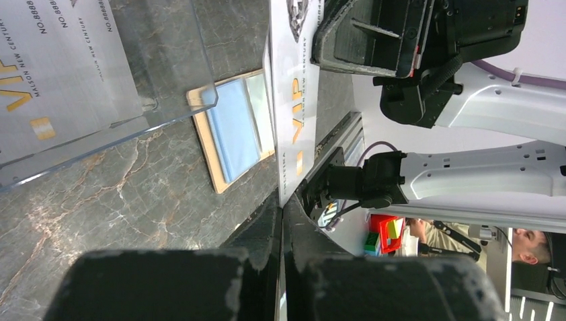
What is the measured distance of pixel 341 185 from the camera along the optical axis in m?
0.520

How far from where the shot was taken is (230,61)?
31.5 centimetres

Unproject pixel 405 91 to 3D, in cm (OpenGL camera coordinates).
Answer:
(11.8, 6.7, -28.0)

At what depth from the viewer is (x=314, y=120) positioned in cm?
14.5

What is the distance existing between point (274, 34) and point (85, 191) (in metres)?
0.167

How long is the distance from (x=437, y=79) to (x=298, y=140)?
0.211 metres

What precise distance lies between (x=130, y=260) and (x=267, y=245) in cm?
5.0

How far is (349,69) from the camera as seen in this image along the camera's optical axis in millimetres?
158

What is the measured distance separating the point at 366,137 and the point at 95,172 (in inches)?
28.34

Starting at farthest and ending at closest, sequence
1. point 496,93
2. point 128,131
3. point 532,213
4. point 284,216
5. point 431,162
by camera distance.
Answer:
point 532,213
point 431,162
point 496,93
point 128,131
point 284,216

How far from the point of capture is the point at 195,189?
0.274 metres

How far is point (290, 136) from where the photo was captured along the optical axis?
0.400 feet

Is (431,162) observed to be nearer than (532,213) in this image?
Yes

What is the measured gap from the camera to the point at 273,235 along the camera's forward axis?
0.291 feet

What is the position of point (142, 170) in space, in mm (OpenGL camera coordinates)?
(-108, -8, -226)

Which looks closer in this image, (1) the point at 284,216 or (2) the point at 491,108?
(1) the point at 284,216

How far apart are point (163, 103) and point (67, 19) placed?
83 mm

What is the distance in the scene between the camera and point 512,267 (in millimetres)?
898

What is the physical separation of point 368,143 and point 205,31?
62.7 centimetres

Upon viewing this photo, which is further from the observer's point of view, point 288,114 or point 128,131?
point 128,131

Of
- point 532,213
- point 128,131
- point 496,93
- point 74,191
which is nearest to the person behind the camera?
point 74,191

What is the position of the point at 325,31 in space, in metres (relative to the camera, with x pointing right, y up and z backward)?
(0.019, 0.058, -0.131)

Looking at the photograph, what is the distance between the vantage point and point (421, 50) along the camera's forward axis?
18.9 cm
